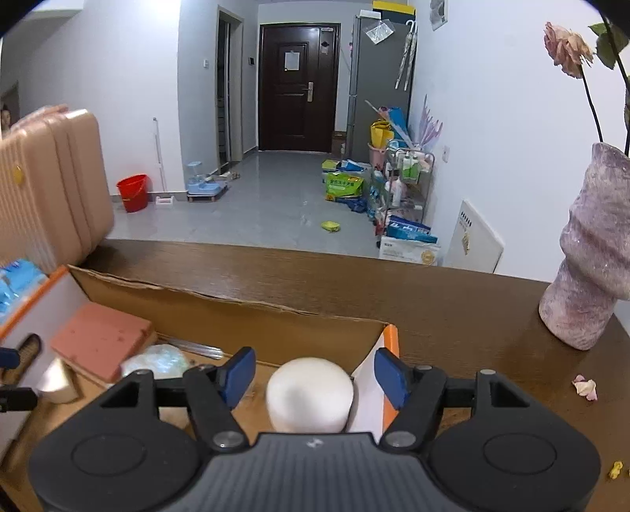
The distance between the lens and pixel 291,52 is 3.23 m.
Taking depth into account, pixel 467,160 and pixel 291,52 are 3.64 m apart.
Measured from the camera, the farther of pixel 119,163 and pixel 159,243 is pixel 119,163.
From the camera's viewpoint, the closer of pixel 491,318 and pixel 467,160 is pixel 491,318.
